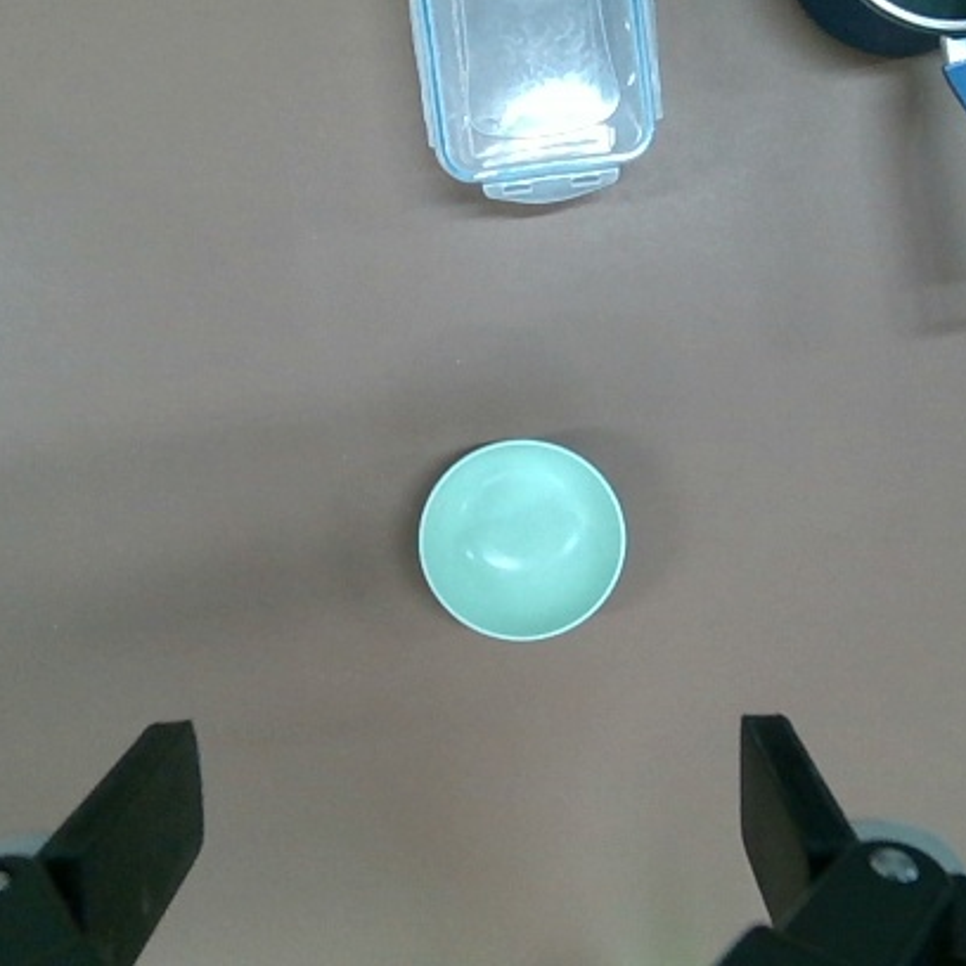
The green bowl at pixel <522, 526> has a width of 5.4 inches.
